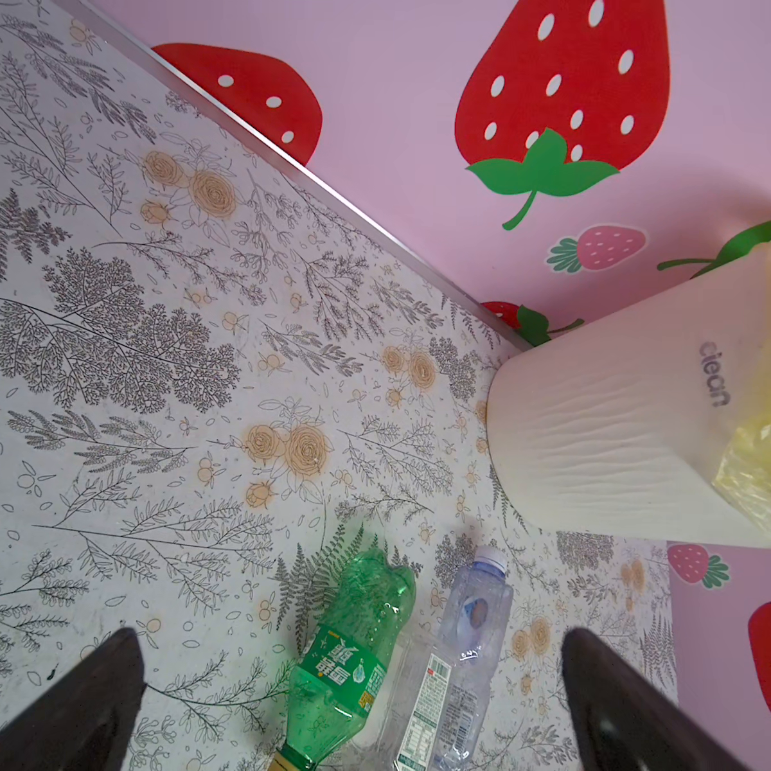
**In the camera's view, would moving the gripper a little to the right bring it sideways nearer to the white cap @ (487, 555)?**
Yes.

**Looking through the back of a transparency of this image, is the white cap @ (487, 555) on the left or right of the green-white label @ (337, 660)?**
Left.

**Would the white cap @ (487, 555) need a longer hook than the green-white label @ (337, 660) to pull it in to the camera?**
Yes.

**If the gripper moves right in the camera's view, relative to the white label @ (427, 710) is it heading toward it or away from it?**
Toward it.

